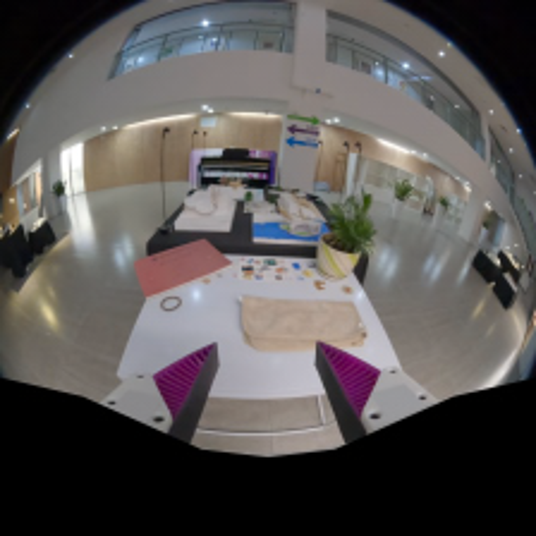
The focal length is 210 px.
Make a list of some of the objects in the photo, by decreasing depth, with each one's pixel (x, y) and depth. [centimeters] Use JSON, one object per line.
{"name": "potted green plant", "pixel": [403, 190], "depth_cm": 404.5}
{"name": "red folder", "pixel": [171, 269], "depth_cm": 77.3}
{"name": "potted green plant", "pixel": [352, 233], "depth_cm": 70.9}
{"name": "beige folded cloth", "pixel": [271, 324], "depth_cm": 61.0}

